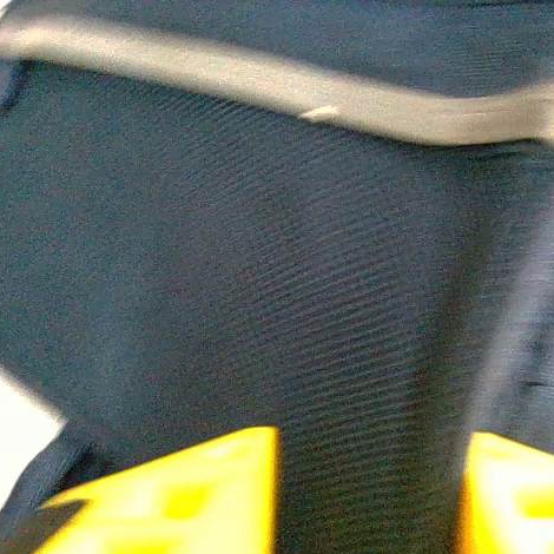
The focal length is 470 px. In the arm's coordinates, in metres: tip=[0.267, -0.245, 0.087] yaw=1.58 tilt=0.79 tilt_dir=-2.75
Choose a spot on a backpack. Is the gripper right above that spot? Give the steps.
Backpack: at (268, 271)
Going straight down, the gripper lands at: (355, 455)
Error right in the image ≈ -0.027 m
Error up in the image ≈ 0.043 m
Image right, in the arm's axes = (cos(yaw), sin(yaw)) = (cos(1.58), sin(1.58)) = (-0.009, 1.000)
Image up, in the arm's axes = (-sin(yaw), cos(yaw)) = (-1.000, -0.009)
Move = error right × image right + error up × image up = -0.027 × (-0.009, 1.000) + 0.043 × (-1.000, -0.009) = (-0.043, -0.027) m
Target = tip + move = (0.267, -0.245) + (-0.043, -0.027) = (0.224, -0.272) m
Distance to move = √((-0.043)² + (-0.027)²) = 0.051 m
Lined up (within 0.02 m)? 0.051 ≥ 0.02, so no
